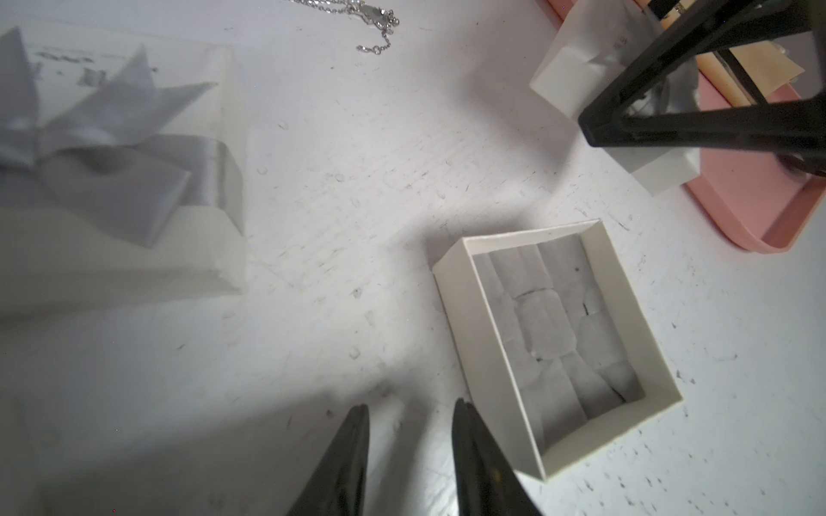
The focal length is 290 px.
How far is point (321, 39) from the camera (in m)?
0.156
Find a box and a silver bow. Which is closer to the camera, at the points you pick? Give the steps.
Box: pixel (488, 377), depth ≈ 10.1 cm
Silver bow: pixel (96, 164), depth ≈ 6.8 cm
Compare the depths: 6.8 < 10.1
Closer: silver bow
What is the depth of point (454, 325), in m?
0.119
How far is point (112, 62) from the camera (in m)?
0.080
